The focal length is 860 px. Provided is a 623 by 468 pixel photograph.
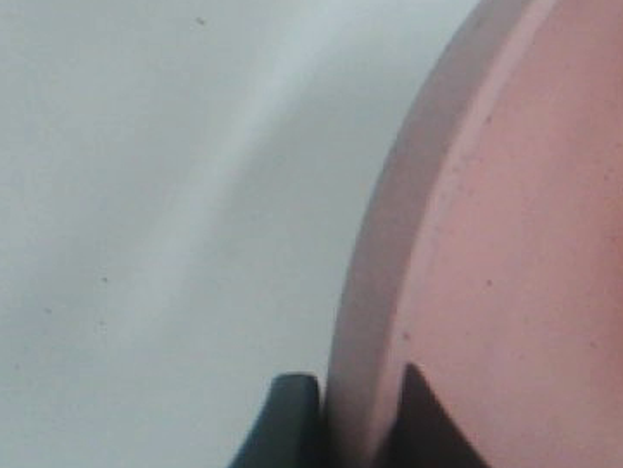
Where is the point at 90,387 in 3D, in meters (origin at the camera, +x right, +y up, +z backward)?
(-0.063, -0.044, -0.249)

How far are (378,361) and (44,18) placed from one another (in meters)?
0.177

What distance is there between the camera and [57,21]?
23.6 cm

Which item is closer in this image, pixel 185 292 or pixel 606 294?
pixel 606 294

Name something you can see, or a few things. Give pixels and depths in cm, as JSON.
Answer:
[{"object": "pink plate", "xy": [553, 258], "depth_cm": 13.0}]

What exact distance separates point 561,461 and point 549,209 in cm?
4.0

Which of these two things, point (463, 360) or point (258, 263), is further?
point (258, 263)

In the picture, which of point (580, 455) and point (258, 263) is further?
point (258, 263)

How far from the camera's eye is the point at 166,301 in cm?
26.2

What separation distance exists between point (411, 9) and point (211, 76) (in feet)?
0.296

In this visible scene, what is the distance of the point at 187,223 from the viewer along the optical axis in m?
0.264

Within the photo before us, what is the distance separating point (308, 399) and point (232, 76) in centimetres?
18.0

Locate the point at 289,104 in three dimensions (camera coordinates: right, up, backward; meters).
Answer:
(-0.007, 0.043, -0.284)

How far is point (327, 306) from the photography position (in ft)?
0.979

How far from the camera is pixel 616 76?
130mm

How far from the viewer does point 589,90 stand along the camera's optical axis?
12.8cm

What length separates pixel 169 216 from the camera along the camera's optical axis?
0.260 metres

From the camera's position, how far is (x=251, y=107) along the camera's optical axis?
276mm
